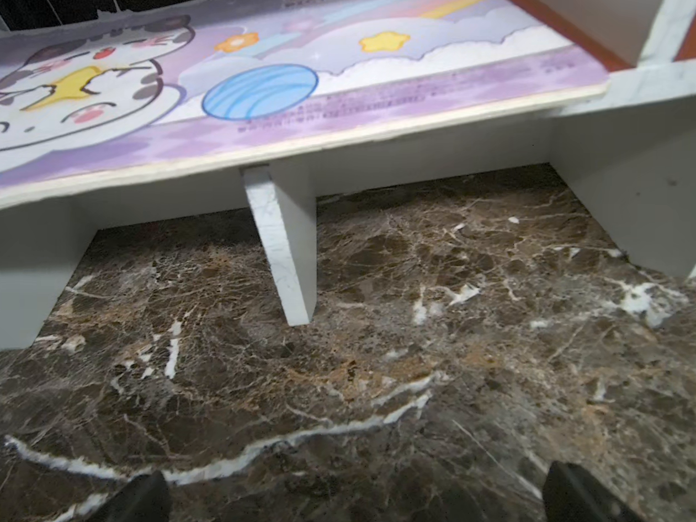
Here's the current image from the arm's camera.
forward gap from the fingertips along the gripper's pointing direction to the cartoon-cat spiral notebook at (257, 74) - 8.8 centimeters.
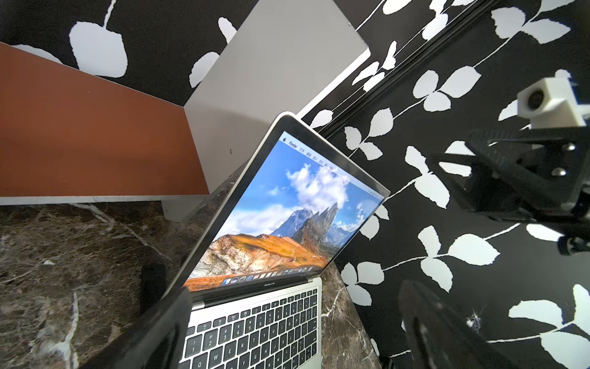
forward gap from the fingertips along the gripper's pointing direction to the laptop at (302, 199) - 12.4 centimeters.
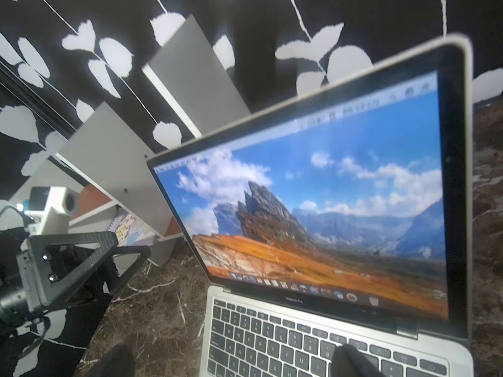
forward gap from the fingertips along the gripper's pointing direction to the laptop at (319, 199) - 12.1 centimeters.
